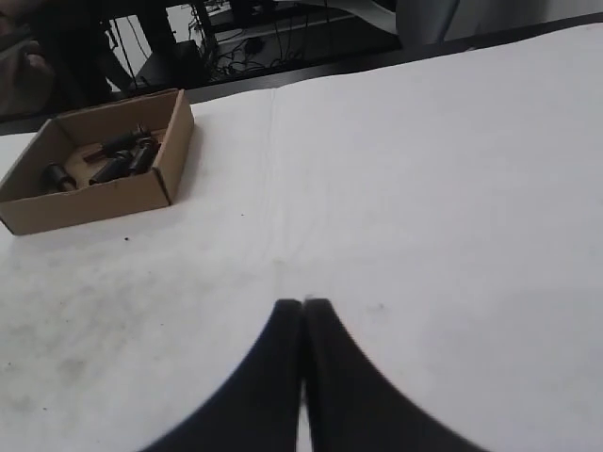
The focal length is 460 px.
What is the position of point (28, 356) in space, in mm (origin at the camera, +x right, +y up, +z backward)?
(-181, -100, -308)

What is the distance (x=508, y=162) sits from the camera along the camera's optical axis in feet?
1.198

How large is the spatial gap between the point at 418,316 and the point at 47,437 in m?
0.222

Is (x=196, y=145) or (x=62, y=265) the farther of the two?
(x=196, y=145)

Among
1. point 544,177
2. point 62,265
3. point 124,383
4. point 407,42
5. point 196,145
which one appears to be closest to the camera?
point 124,383

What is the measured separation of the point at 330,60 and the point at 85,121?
180.2 centimetres

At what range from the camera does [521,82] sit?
453mm

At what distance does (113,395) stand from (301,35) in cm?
253.7

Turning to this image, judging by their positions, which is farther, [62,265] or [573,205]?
[62,265]

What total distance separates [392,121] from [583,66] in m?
0.195

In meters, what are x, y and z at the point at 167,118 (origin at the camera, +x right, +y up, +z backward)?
(-0.148, 0.097, -0.513)

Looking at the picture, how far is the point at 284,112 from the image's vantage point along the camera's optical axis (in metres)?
0.502

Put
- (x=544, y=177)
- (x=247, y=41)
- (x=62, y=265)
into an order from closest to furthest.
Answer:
1. (x=544, y=177)
2. (x=62, y=265)
3. (x=247, y=41)

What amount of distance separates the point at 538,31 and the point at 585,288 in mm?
377

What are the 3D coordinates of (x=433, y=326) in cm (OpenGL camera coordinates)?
(7.6, -6.9, -26.7)

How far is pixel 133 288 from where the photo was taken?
0.339m

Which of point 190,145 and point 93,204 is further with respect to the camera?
point 190,145

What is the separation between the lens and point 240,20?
2895mm

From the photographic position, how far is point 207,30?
112.94 inches

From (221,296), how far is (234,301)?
1.2cm

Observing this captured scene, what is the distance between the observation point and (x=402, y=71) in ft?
1.710

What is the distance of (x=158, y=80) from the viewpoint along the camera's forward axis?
1.667 metres

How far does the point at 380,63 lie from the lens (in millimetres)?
549
